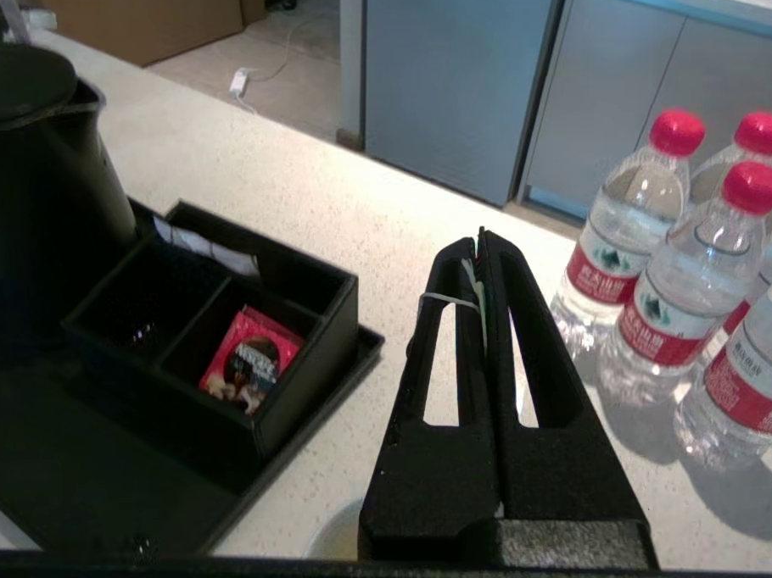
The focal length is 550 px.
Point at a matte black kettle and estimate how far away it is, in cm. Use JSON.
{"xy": [2, 176], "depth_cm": 34.3}
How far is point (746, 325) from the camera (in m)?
0.342
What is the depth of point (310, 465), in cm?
37.8
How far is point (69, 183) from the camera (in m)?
0.374
